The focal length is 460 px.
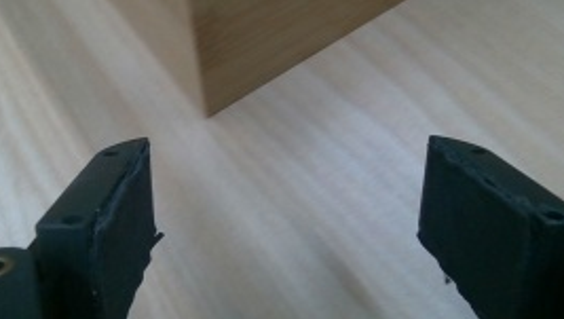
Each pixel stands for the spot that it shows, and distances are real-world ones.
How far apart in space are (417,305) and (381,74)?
7.6 cm

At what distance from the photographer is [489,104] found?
0.157 m

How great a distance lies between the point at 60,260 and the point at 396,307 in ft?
0.299

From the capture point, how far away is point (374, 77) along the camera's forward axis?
0.160 m

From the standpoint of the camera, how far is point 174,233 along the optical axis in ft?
0.429

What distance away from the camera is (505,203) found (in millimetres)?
74

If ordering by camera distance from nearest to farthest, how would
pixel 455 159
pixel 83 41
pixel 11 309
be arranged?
pixel 11 309
pixel 455 159
pixel 83 41

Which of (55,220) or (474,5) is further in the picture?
(474,5)

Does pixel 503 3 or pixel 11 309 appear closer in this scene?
pixel 11 309

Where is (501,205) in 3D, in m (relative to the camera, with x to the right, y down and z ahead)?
(0.034, 0.007, 0.074)

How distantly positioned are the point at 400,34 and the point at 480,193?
10.4cm

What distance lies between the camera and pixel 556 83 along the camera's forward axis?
163 millimetres

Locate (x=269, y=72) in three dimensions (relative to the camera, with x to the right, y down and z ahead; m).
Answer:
(-0.004, -0.029, 0.152)

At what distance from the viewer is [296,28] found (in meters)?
0.142

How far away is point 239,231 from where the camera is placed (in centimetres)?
13.3

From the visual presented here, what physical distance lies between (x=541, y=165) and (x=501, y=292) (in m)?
0.088

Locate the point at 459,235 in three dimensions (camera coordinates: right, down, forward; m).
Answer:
(0.032, 0.014, 0.086)

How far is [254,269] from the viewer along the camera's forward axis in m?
0.128

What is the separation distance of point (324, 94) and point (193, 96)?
0.044 m

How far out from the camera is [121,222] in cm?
7.4

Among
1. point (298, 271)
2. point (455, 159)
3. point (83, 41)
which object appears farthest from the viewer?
point (83, 41)

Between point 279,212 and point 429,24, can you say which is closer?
point 279,212

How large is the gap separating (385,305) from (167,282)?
2.31 inches
